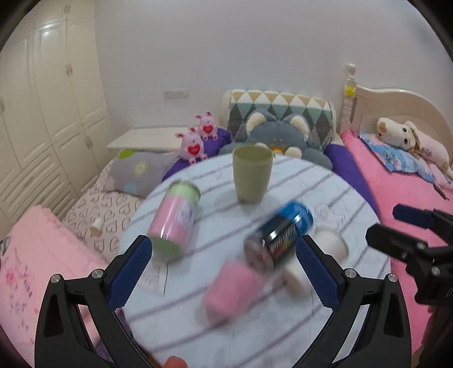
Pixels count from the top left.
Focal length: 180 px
Reading the photo as a north-up map, which of the green cup or the blue-black can at (266, 247) would you reach first when walking in from its southern edge? Format: JSON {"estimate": "the blue-black can"}
Going sideways from the left border of the picture to the pink-green can at (169, 233), would the path cross the blue-black can at (266, 247)'s horizontal position? Format: JSON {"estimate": "no"}
Filling the blank in 'the blue-black can at (266, 247) is to the ___ of the pink-green can at (169, 233)', which word makes it false, right or left? Format: JSON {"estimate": "left"}
With view-space z negative in front of the camera, would the green cup or the blue-black can at (266, 247) have a z of smaller magnitude? Answer the blue-black can at (266, 247) or the green cup. Format: JSON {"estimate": "the blue-black can"}
Sorting items by how far they are from the camera, farthest first, does the green cup come after the blue-black can at (266, 247)? Format: JSON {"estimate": "no"}
If the photo were read like a map with north at the top, which of the green cup or the blue-black can at (266, 247) would be further north? Format: JSON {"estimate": "the green cup"}
